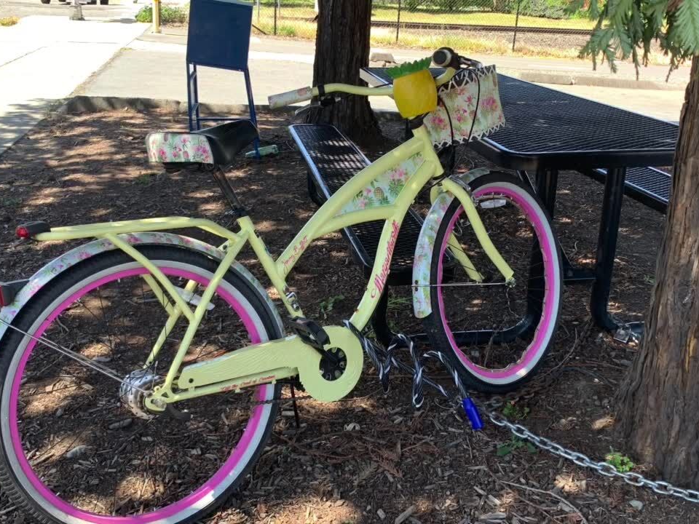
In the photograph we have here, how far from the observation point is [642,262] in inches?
180

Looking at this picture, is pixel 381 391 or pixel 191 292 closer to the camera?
pixel 191 292

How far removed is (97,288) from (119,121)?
5778 mm

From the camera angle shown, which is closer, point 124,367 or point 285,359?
point 285,359

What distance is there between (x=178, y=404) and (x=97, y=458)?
0.34 meters

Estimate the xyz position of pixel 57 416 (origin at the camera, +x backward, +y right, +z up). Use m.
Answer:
(-2.94, -1.12, -0.59)

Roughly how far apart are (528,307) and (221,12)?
4212mm

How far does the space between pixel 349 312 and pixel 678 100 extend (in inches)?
416

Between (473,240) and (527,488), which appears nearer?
(527,488)

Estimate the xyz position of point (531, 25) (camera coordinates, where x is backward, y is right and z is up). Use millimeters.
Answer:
(-20897, 4870, 6360)

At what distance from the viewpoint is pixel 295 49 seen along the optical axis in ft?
54.3

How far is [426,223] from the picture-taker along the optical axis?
289 cm

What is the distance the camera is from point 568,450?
275cm

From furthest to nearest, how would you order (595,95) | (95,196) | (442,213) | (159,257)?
(595,95) → (95,196) → (442,213) → (159,257)

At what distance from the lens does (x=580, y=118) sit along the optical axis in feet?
13.1

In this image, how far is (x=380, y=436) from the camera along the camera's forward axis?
287cm

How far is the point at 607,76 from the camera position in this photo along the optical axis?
48.6 feet

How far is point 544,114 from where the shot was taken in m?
4.12

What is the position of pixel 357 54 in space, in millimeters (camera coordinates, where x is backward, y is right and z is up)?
(-6269, 67, 1683)

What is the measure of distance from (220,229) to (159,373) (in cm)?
75

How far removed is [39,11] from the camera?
73.4 feet

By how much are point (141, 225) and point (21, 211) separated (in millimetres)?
3318

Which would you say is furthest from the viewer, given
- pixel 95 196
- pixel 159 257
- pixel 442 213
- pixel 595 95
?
pixel 595 95
